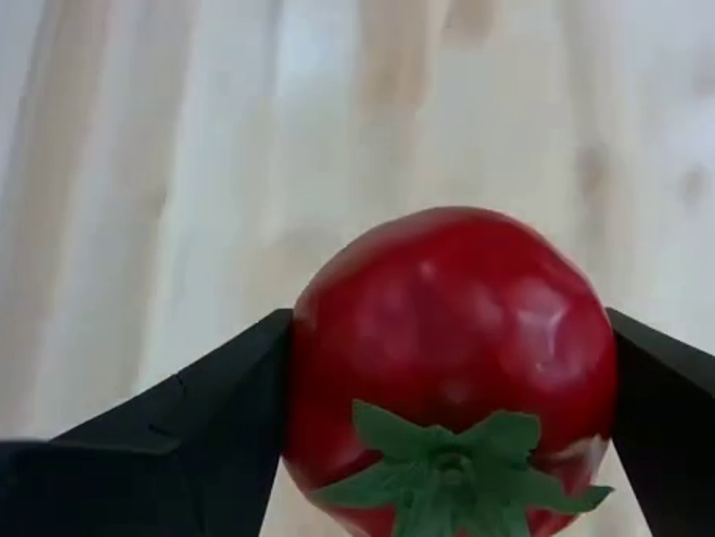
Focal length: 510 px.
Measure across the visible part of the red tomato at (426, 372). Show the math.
Physical size ≈ 5.7 cm
Endpoints: (292, 372), (616, 372)
Apparent size = 616 − 292 = 324 px
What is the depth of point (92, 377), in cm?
22.9
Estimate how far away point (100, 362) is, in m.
0.231
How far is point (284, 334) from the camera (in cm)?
9.3
